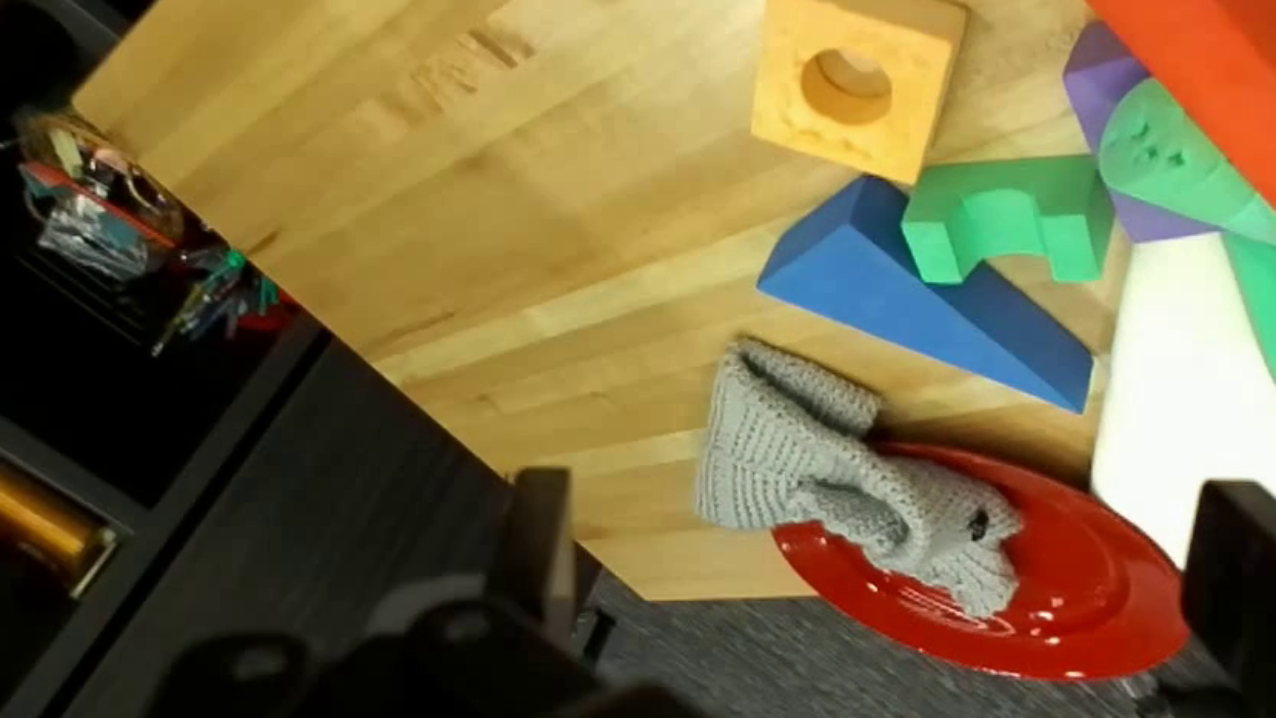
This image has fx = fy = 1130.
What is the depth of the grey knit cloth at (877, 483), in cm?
67.0
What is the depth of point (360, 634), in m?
1.173
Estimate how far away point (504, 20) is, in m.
0.537
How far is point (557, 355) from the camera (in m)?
0.759
